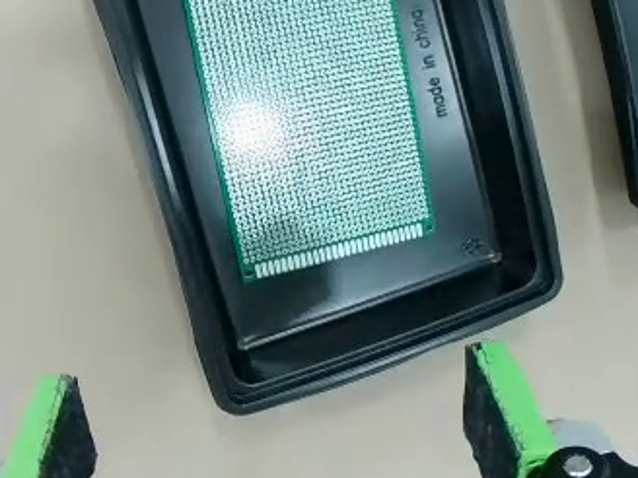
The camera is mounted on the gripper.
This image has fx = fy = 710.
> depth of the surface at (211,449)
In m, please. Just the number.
0.274
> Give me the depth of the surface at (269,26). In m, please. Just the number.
0.246
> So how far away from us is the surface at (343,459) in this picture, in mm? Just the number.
289
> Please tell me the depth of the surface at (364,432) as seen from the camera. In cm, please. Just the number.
28.9
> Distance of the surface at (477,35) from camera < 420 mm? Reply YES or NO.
YES.
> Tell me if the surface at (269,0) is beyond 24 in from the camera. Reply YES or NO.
NO.
